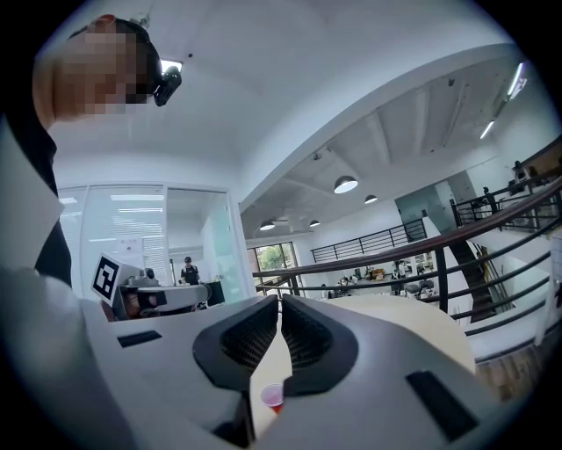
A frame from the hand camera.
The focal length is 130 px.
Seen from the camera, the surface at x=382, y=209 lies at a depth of 5.27 meters.
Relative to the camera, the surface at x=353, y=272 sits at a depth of 7.24 meters.
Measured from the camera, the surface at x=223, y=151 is 2.12 meters away.
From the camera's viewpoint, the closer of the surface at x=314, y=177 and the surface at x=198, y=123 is the surface at x=198, y=123.
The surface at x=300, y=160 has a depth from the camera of 1.43 meters.
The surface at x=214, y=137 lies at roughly 2.06 meters from the camera.
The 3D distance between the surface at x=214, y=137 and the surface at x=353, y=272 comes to 8.87 meters.
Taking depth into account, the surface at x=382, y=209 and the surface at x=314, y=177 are 3.69 meters apart.
